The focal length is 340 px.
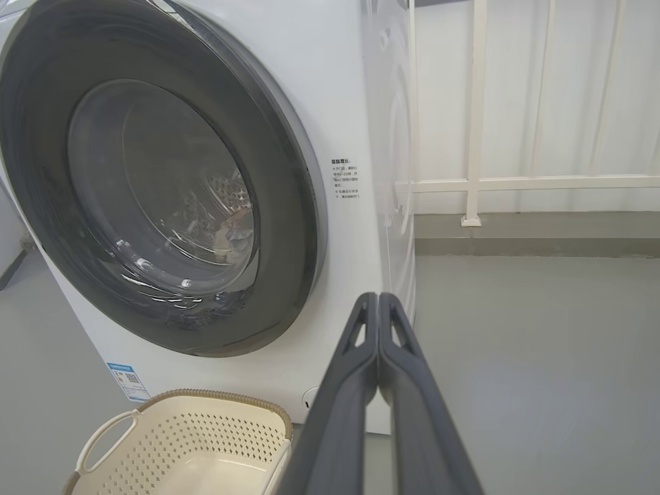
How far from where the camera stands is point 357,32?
31.4 cm

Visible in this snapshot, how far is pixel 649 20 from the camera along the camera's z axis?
2.610ft

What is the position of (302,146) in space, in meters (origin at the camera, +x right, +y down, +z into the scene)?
(-0.028, -0.107, 0.361)

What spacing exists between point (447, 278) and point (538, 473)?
2.040ft

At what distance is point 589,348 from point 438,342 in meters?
0.333

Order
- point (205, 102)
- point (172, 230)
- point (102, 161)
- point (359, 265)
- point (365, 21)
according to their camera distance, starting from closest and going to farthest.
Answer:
point (365, 21), point (205, 102), point (359, 265), point (102, 161), point (172, 230)

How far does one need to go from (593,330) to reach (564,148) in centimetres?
61.2

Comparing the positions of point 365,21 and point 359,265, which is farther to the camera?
point 359,265

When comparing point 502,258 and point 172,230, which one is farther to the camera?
point 502,258

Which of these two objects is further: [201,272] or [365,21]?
[201,272]

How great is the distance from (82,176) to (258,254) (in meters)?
0.296

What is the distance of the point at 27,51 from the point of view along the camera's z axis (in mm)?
397

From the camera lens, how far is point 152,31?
34.4cm

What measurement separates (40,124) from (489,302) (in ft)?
3.200

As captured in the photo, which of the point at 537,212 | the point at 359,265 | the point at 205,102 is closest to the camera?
the point at 205,102

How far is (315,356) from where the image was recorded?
51.6 centimetres

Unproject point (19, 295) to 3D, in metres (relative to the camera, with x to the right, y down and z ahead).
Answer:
(-1.194, 0.187, 1.376)

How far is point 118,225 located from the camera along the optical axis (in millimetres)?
551

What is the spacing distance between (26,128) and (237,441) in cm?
54.7

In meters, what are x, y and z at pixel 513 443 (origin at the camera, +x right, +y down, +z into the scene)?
(0.305, 0.329, 0.523)

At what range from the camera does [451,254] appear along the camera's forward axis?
113.6cm

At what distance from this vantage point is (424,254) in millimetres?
1150

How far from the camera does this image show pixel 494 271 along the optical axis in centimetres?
104.1
